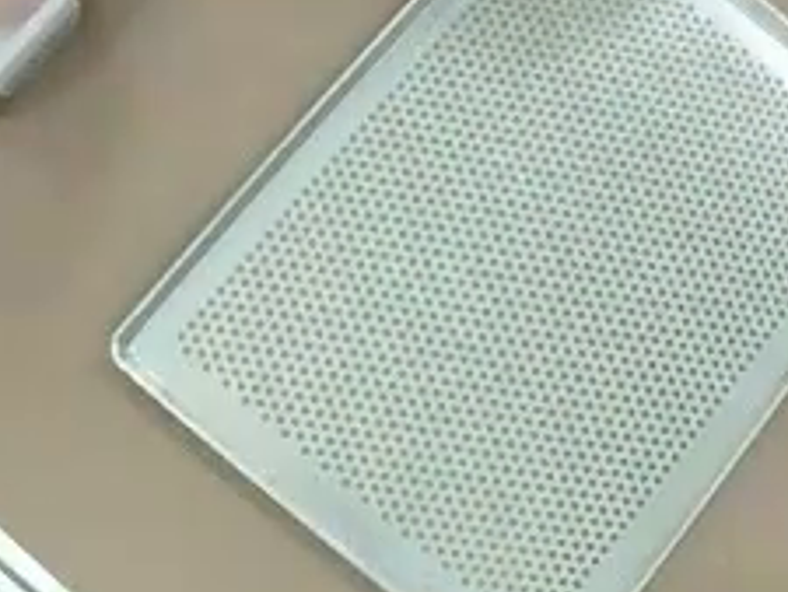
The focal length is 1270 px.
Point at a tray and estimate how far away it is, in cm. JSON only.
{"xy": [513, 296], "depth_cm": 70.2}
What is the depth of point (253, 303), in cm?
68.4
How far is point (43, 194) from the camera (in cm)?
68.0
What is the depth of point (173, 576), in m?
0.657
